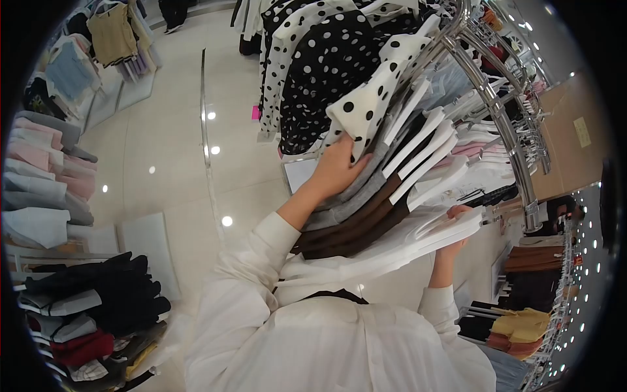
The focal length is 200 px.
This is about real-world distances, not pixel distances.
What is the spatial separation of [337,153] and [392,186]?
0.314ft

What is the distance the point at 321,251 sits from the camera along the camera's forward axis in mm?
351

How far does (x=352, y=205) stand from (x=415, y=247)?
10.6cm

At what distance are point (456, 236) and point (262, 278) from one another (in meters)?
0.311

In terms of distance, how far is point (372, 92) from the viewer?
0.223 meters

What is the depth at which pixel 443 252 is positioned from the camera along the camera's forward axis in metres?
0.299

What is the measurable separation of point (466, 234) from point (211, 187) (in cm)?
143.1

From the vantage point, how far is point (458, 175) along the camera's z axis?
229mm

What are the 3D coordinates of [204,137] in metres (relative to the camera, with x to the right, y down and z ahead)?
(-0.828, -0.518, 1.349)

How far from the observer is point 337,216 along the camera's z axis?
301 mm

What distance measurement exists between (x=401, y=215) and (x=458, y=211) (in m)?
0.140

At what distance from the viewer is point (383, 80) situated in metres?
0.217

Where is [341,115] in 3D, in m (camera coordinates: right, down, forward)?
(0.041, -0.116, 0.243)

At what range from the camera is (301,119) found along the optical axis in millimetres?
511

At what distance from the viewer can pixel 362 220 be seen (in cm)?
28.6

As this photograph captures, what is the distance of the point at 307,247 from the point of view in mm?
388

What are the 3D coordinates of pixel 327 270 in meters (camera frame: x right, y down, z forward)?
(0.021, 0.081, 0.233)
